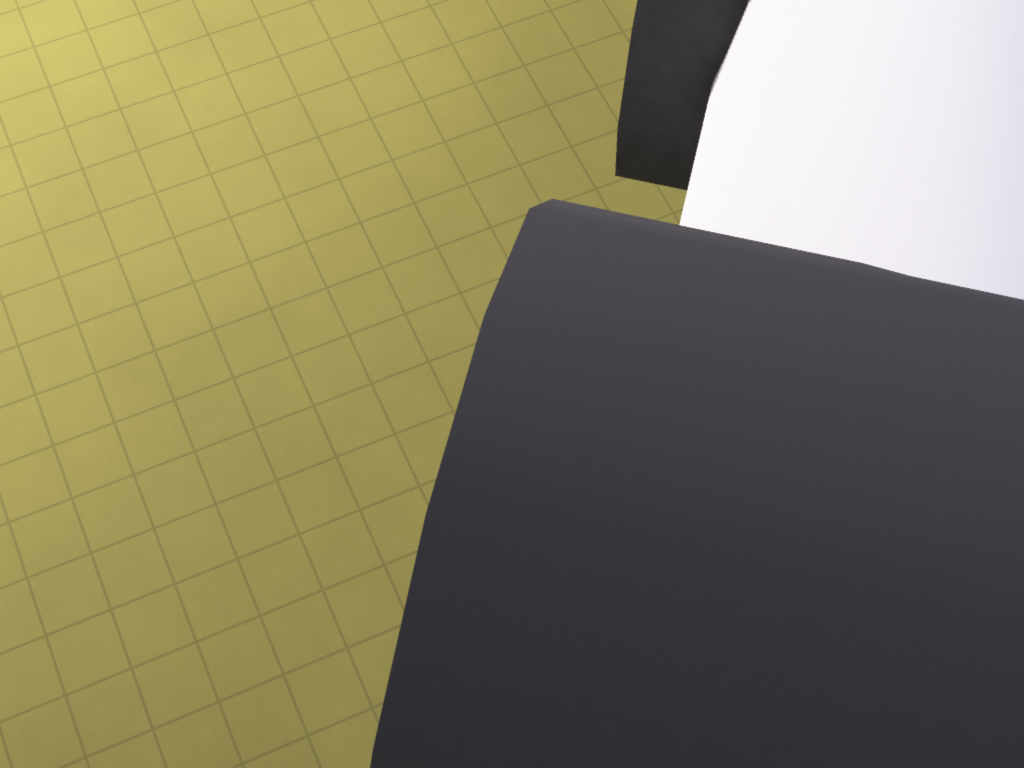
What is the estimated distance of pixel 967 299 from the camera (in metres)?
0.19

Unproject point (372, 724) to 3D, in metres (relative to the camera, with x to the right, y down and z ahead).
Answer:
(-0.040, 0.097, 0.451)

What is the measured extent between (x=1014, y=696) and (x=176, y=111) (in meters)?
0.45

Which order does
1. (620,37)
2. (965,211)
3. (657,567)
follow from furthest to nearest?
(620,37) > (965,211) > (657,567)

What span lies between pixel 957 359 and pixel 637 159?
0.553 feet

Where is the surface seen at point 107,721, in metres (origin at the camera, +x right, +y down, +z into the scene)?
(-0.115, 0.096, 0.450)

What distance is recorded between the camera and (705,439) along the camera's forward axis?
0.17 metres

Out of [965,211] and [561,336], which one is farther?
[965,211]

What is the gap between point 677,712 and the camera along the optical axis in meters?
0.16

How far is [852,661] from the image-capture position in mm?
157

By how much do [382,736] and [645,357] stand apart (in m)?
0.05

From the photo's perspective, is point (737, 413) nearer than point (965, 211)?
Yes

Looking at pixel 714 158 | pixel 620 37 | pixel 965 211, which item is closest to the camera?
pixel 965 211

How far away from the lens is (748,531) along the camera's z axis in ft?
0.53

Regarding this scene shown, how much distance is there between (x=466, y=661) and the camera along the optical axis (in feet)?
0.53

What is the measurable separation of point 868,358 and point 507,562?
47 millimetres

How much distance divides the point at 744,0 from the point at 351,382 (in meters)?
0.23

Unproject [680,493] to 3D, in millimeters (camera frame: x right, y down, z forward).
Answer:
(17, 11, 164)

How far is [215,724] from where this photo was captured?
1.477ft

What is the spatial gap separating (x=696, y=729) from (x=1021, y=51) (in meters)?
0.14

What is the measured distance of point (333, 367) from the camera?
0.51 meters

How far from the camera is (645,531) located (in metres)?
0.16
